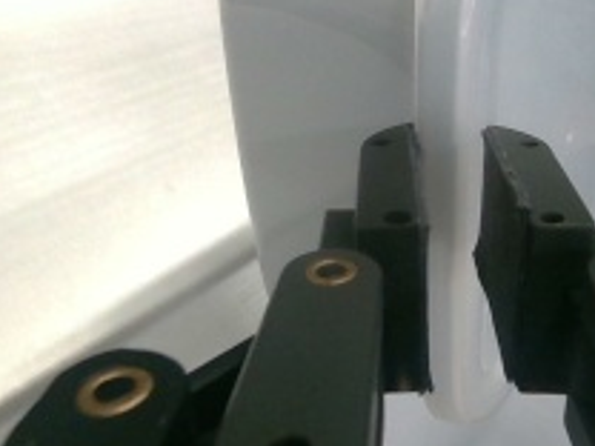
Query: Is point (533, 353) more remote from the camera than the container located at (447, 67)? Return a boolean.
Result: false
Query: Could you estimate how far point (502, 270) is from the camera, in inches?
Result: ~3.5 in
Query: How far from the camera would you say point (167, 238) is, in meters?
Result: ~0.422 m
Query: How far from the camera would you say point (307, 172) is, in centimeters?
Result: ~17.0 cm
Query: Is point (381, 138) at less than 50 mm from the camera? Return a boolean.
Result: false
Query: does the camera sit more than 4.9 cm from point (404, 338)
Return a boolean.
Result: true
